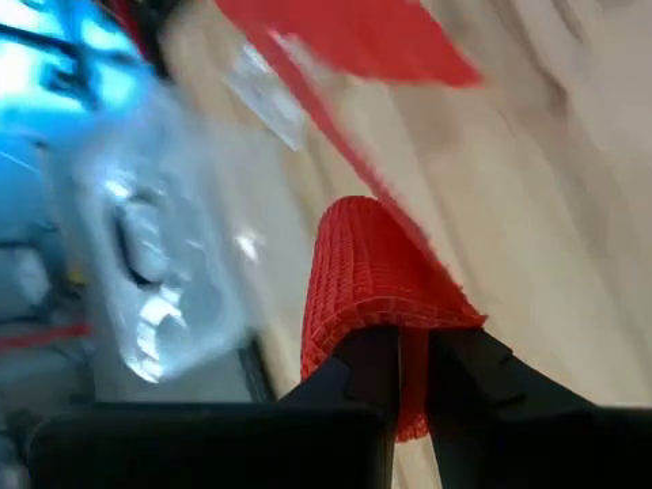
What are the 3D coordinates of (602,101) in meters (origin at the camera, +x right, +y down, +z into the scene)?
(0.217, -0.113, 0.327)

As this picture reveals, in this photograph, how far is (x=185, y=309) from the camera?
1.412ft

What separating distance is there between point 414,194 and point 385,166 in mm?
47

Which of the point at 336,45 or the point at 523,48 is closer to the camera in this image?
the point at 523,48

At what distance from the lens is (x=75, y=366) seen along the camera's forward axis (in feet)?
10.406

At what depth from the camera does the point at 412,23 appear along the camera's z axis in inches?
16.97

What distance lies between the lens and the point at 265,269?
579 mm

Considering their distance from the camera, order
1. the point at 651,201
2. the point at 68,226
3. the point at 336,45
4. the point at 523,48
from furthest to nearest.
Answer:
the point at 68,226 → the point at 336,45 → the point at 523,48 → the point at 651,201

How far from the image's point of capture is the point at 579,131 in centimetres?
33.9

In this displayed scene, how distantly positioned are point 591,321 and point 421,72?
0.905 feet

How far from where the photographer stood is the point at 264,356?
1.940ft

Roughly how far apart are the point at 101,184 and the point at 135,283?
115 mm

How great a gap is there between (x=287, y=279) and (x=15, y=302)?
360.1 centimetres

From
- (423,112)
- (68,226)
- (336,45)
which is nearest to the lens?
(423,112)

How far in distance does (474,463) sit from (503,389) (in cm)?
1.1

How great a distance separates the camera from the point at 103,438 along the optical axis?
3.7 centimetres

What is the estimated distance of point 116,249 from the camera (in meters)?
0.468

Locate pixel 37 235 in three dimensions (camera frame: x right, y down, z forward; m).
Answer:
(-2.092, -0.064, 3.327)

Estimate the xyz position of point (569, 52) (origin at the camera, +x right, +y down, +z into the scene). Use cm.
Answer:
(19.8, -15.6, 34.1)

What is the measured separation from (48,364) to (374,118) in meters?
3.430

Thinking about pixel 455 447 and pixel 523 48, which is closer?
pixel 455 447

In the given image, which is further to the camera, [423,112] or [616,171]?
[423,112]

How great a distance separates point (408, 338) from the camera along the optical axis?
0.088 m
